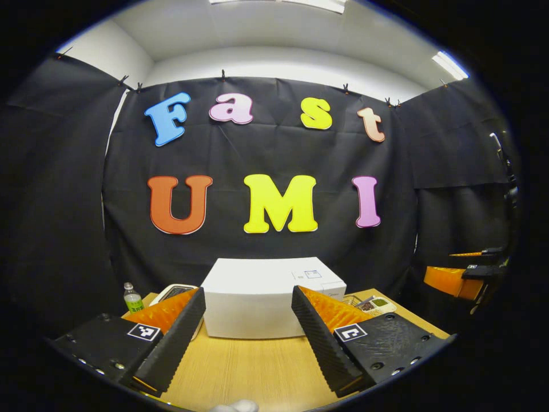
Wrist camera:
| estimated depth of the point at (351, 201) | 0.836 meters. |
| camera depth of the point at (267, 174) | 0.802 meters. |
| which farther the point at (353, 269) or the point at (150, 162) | The point at (353, 269). |
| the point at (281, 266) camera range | 0.570 meters. |
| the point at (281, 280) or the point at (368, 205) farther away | The point at (368, 205). |
